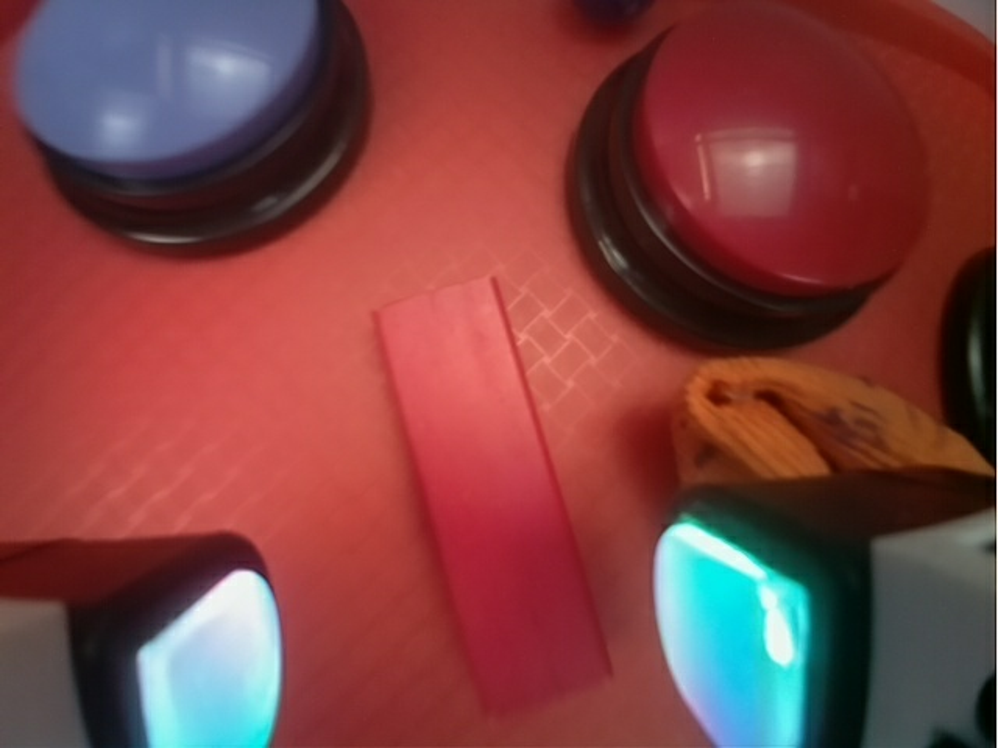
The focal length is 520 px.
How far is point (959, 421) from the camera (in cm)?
12.9
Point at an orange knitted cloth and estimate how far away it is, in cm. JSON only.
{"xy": [811, 421], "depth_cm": 8.9}
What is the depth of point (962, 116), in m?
0.153
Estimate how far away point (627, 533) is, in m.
0.125
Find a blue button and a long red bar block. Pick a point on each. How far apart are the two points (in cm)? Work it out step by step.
Blue button: pixel (173, 95), depth ≈ 10.0 cm
Long red bar block: pixel (488, 493), depth ≈ 11.1 cm
Gap across the image ≈ 10.5 cm
Depth gap = 11.1 - 10.0 = 1.1 cm
Straight-line distance = sqrt(gap across the image^2 + depth gap^2) = sqrt(10.5^2 + 1.1^2) = 10.6 cm
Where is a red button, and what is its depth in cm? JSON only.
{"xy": [764, 158], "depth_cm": 10.4}
